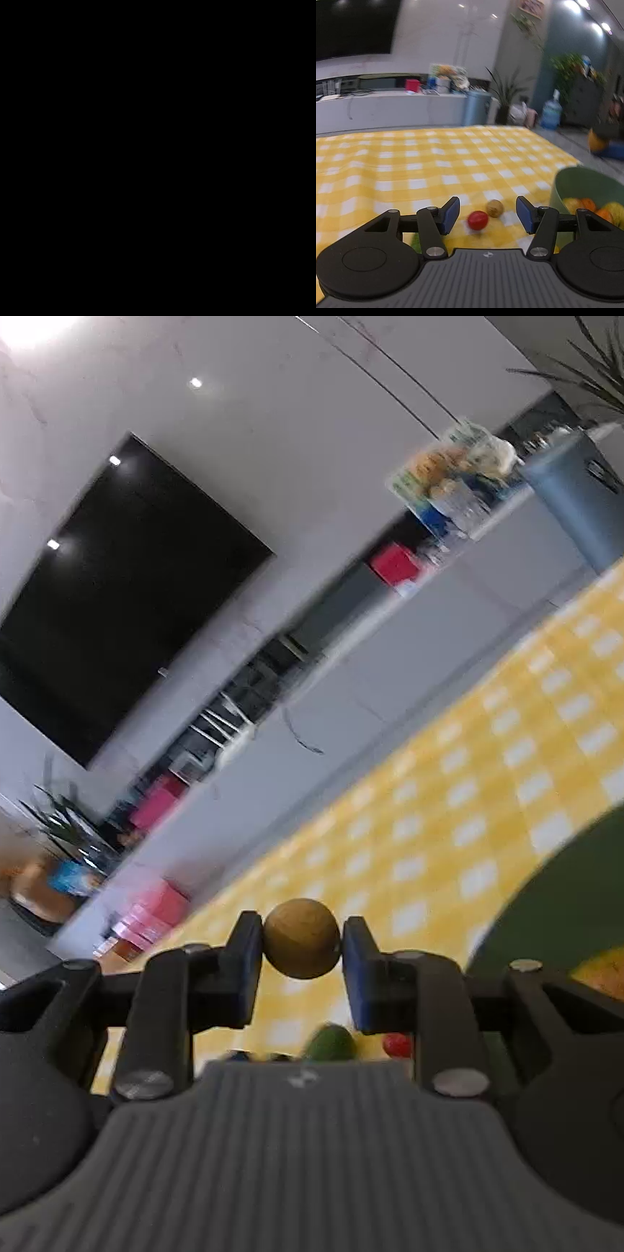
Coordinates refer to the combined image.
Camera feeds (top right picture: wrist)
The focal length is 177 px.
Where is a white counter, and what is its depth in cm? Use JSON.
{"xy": [380, 111], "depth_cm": 132.6}
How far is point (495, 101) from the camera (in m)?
1.856
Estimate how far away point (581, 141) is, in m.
2.283
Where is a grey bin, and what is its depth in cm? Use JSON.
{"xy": [477, 109], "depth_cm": 157.7}
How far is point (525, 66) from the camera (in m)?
2.107
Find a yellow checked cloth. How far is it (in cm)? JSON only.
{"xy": [415, 166], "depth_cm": 34.1}
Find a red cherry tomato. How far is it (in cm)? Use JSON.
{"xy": [477, 220], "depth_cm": 22.6}
